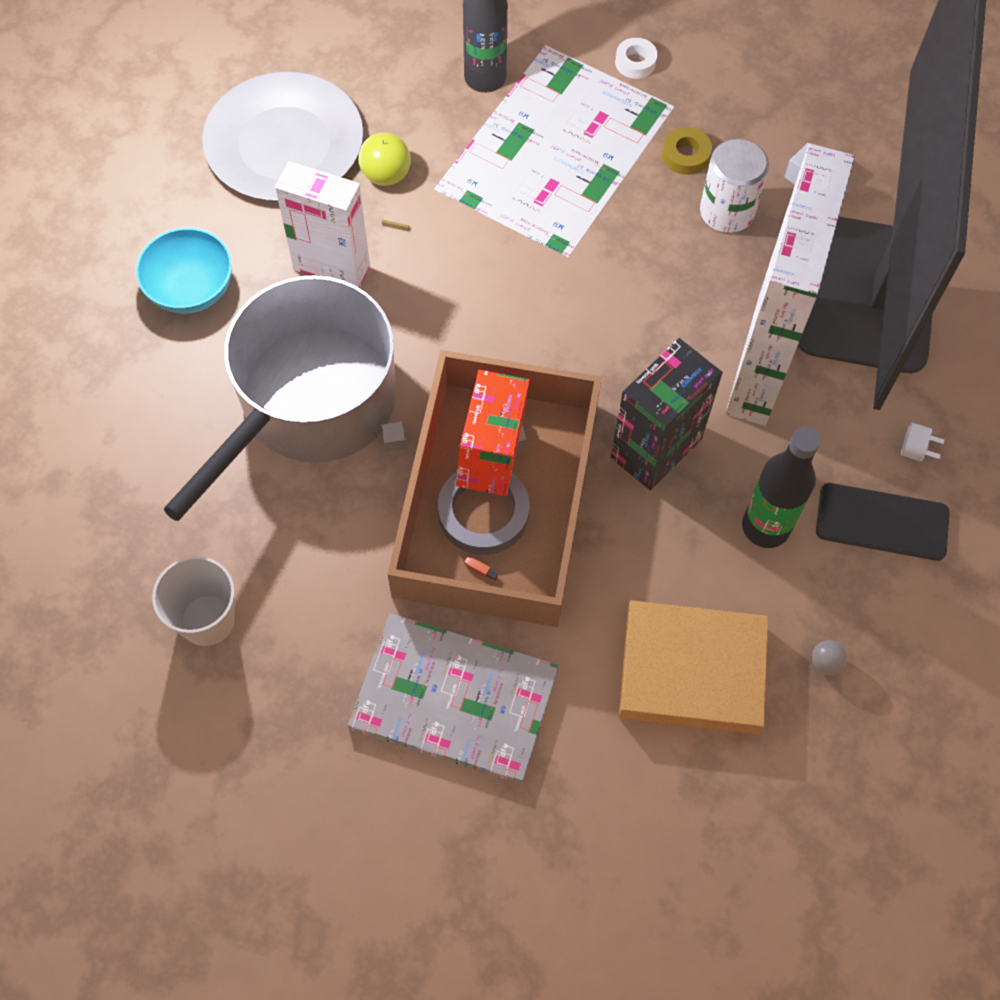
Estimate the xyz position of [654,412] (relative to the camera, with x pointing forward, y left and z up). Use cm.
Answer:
(156.5, -17.3, 9.8)

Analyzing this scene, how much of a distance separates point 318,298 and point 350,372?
10.2cm

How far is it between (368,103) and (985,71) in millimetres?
880

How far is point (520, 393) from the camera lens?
5.419ft

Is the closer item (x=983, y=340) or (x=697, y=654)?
(x=697, y=654)

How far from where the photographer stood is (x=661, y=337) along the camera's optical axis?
1.804 meters

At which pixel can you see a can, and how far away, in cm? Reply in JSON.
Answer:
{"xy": [734, 185], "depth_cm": 177.6}

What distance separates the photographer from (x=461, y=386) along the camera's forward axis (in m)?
1.764

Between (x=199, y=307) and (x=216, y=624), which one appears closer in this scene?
(x=216, y=624)

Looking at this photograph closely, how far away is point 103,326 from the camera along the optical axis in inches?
70.98

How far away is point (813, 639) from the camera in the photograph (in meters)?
1.635

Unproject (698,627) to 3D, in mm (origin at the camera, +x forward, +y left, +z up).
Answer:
(1603, -228, -147)

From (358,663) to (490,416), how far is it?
1.067 ft

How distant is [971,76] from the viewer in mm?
1407

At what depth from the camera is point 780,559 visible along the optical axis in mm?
1677

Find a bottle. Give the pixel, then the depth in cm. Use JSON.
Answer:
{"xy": [782, 491], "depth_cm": 155.0}

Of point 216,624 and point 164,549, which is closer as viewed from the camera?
point 216,624

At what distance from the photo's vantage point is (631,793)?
1.558 m

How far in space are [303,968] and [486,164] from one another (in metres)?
1.069
